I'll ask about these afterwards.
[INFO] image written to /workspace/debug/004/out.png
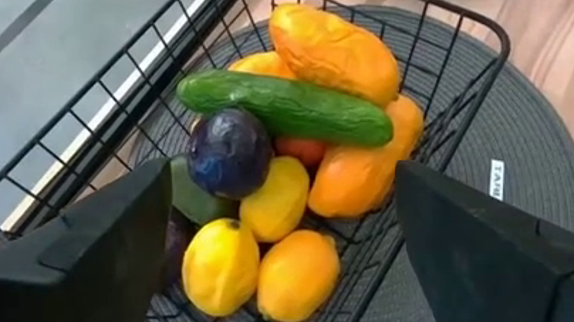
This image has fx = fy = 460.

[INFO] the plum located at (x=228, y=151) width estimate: 5.4 cm
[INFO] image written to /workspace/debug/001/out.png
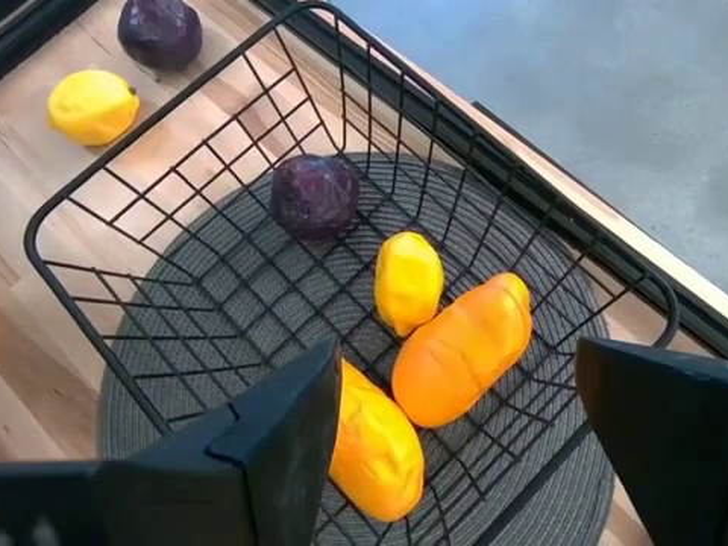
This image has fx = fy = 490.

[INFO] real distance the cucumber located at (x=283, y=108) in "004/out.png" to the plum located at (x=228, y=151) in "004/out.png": 5.5 cm
